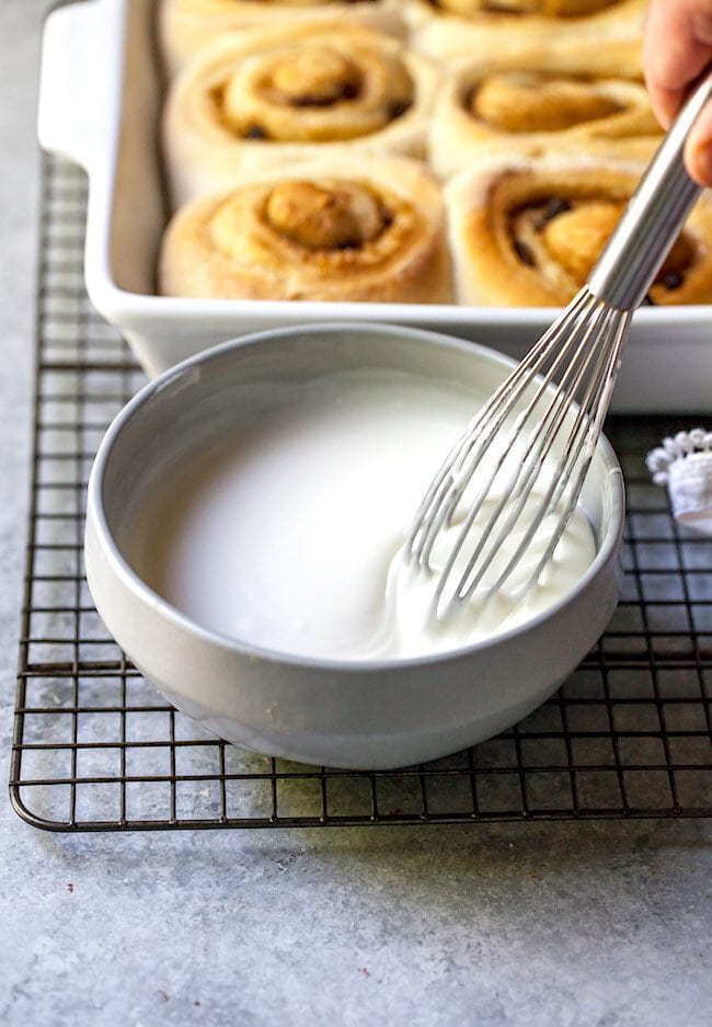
What's the end-to-end length of the bowl rim?
[A] 14.3 cm
[B] 25.9 cm
Answer:
A
The white ceramic bowl @ (326, 687) less wide than 5.7 cm?
[A] No
[B] Yes
Answer:
A
Could you estimate how far the cinnamon roll @ (314, 236) is from the camera?
[A] 122.4 cm
[B] 65.1 cm
[C] 229.9 cm
Answer:
B
